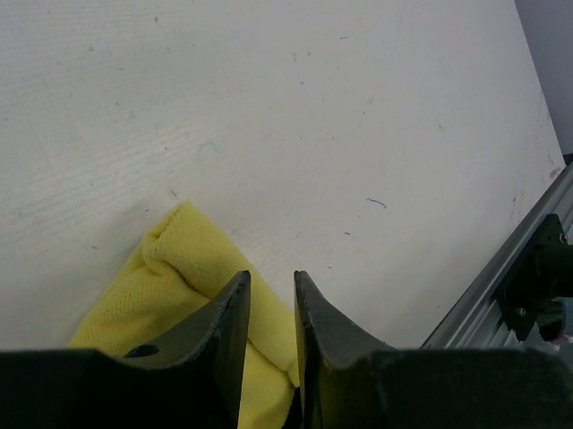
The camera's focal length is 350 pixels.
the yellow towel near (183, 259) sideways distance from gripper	left by 40mm
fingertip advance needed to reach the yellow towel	10mm
